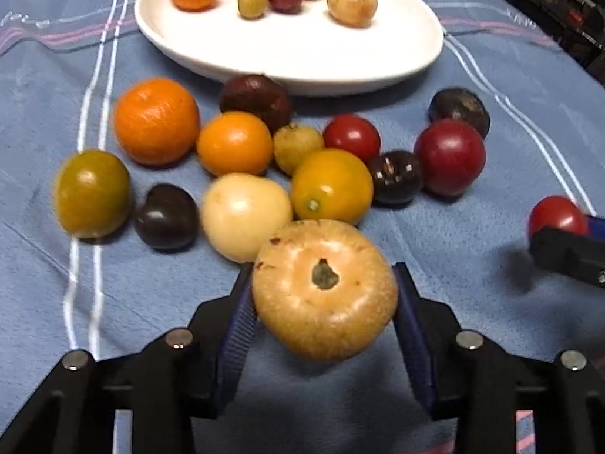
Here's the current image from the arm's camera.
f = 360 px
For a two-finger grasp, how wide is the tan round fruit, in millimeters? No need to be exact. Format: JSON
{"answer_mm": 44}

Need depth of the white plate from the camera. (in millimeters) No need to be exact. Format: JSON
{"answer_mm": 256}

